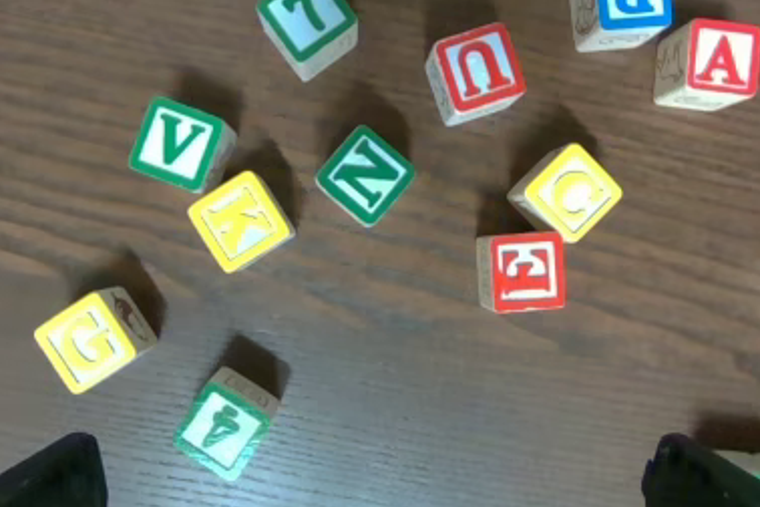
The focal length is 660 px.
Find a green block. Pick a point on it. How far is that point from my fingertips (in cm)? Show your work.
Where the fingertips would meet: pixel (363, 473), depth: about 9.5 cm
Green block: pixel (368, 172), depth: about 25.6 cm
Ahead = object depth - fingertip depth = 25.6 - 9.5 = 16.1 cm
Right of the fingertips: about 0.0 cm
Down from the fingertips: about -6.1 cm
Distance = sqrt(ahead^2 + right^2 + down^2) = sqrt(16.1^2 + 0.0^2 + (-6.1)^2) = 17.2 cm
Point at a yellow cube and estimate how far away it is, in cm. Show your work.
Pixel: (563, 194)
Edges: (536, 224), (597, 163)
Span in the image = sqrt((597 - 536)^2 + (224 - 163)^2) = 86 px
Actual span: about 3.4 cm
Distance = focal length * actual span / span in the image = 660 * 3.4 / 86 = 26.1 cm
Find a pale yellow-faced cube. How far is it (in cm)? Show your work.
Pixel: (238, 218)
Edges: (205, 244), (275, 200)
Span in the image = sqrt((275 - 205)^2 + (244 - 200)^2) = 83 px
Actual span: about 3.2 cm
Distance = focal length * actual span / span in the image = 660 * 3.2 / 83 = 25.4 cm
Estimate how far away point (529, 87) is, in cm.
28.9
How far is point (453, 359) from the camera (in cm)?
28.8
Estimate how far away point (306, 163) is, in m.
0.28
